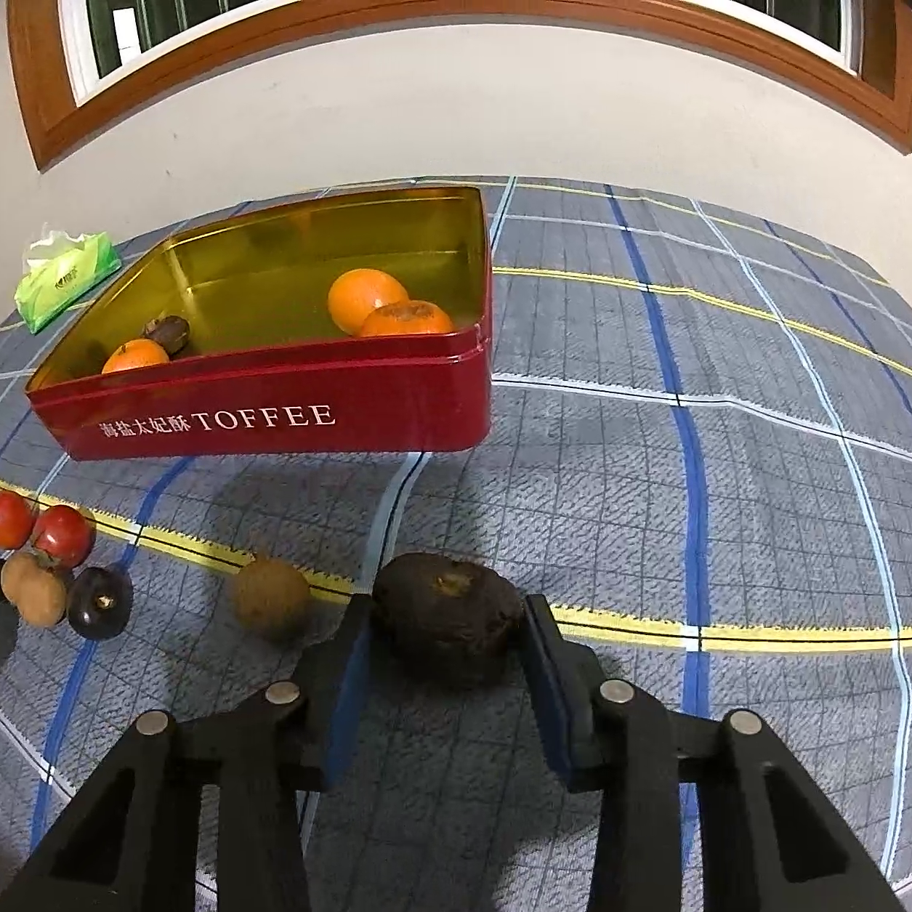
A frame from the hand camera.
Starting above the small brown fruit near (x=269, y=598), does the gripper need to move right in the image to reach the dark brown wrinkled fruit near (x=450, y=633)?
Yes
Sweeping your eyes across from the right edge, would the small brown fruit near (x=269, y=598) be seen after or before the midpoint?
After
